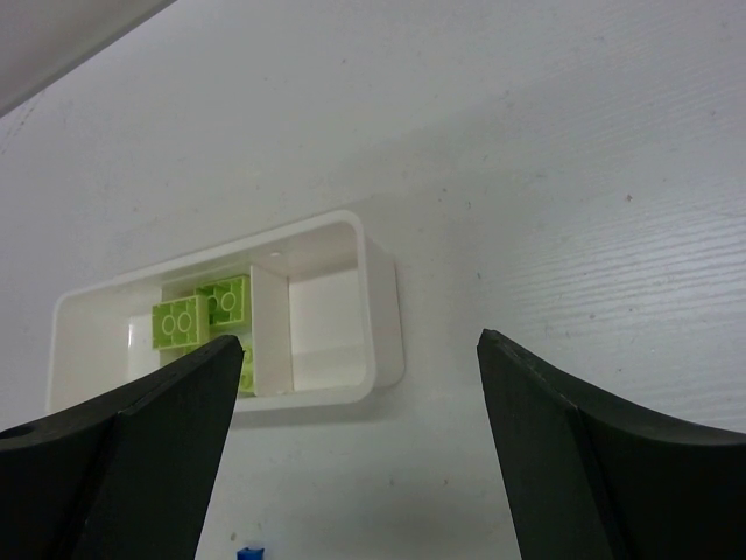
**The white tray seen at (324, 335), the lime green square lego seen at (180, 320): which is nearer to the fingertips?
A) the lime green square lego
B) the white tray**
B)

